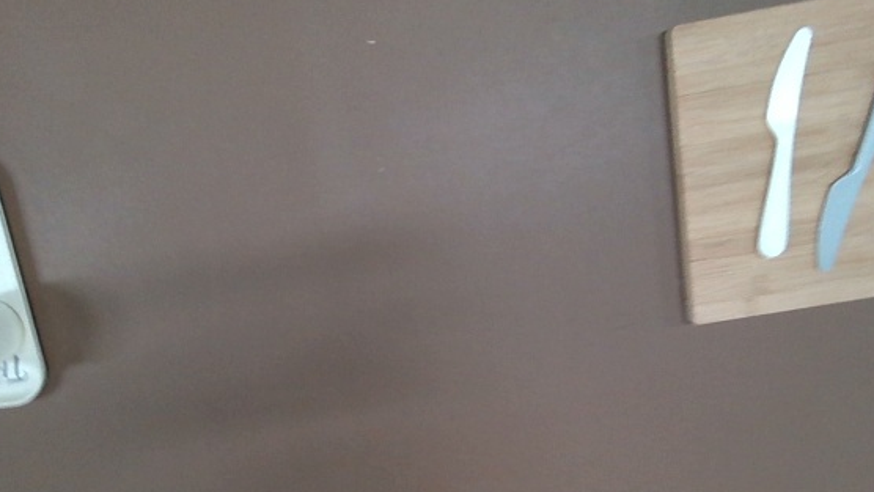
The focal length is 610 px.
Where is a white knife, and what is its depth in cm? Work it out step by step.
Pixel: (785, 91)
Edge pixels: (767, 257), (793, 35)
Span in the image = sqrt((793 - 767)^2 + (257 - 35)^2) = 224 px
Physical span ≈ 17.1 cm
Distance from the camera = focal length * physical span / span in the image = 610 * 17.1 / 224 = 46.6 cm
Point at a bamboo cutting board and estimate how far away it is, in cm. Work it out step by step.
Pixel: (722, 58)
Edge pixels: (796, 4), (822, 304)
Span in the image = sqrt((822 - 796)^2 + (304 - 4)^2) = 301 px
Physical span ≈ 24.0 cm
Distance from the camera = focal length * physical span / span in the image = 610 * 24.0 / 301 = 48.6 cm
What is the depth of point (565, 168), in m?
0.502
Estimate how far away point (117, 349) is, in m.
0.541
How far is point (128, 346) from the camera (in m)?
0.541
